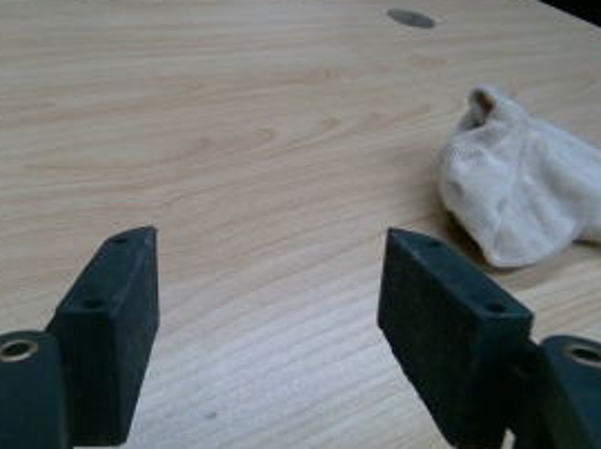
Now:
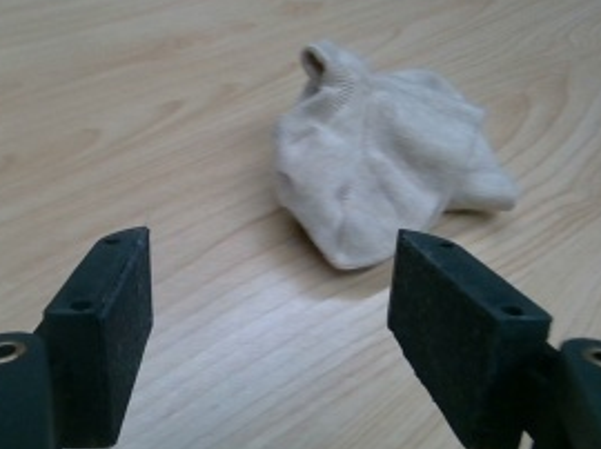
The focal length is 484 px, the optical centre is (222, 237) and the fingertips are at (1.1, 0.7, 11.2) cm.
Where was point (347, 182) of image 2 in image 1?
[505, 197]
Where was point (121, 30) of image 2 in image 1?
[279, 56]
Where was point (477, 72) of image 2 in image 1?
[587, 137]
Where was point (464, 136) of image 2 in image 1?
out of view
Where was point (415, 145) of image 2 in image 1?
[561, 178]
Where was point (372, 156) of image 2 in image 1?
[526, 181]
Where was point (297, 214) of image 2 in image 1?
[461, 217]
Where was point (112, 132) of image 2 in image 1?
[285, 134]
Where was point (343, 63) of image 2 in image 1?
[508, 105]
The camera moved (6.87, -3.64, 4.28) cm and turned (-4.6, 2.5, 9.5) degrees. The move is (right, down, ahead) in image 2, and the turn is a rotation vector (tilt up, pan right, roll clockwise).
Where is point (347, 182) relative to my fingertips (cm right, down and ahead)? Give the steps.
In image 1: (505, 197)
Lens distortion: small
Corrected for the turn = (505, 197) rotated by (4.6, -2.5, -9.5) degrees = (468, 115)
Shift in x = 468 - 347 = 121 px
Pixels from centre = 468 - 222 = 246 px
Depth = (focal length * move right - pixels from centre * move ahead) / shift = (484 * 6.87 - 246 * 4.28) / 121 = (3325.08 - 1052.88) / 121 = 2272.2 / 121 = 18.8 cm
Right of the camera = (x - centre x) * depth / focal length = (347 - 222) * 18.8 / 484 = 4.9 cm
Down from the camera = (y - centre y) * depth / focal length = (182 - 237) * 18.8 / 484 = -2.1 cm
Offset = (right, down, depth) - fingertips = (4.9, -2.1, 18.8) - (1.1, 0.7, 11.2) = (3.8, -2.8, 7.6) cm
Between the fingers? no
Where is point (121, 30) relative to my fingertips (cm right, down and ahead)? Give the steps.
In image 1: (279, 56)
Lens distortion: small
Corrected for the turn = (279, 56) rotated by (4.6, -2.5, -9.5) degrees = (225, 6)
Shift in x = 225 - 121 = 104 px
Pixels from centre = 225 - 222 = 3 px
Depth = (focal length * move right - pixels from centre * move ahead) / shift = (484 * 6.87 - 3 * 4.28) / 104 = (3325.08 - 12.84) / 104 = 3312.24 / 104 = 31.8 cm
Right of the camera ~ -6.7 cm
Down from the camera ~ -13.8 cm
Offset = (right, down, depth) - fingertips = (-6.7, -13.8, 31.8) - (1.1, 0.7, 11.2) = (-7.8, -14.5, 20.6) cm
Between the fingers? no
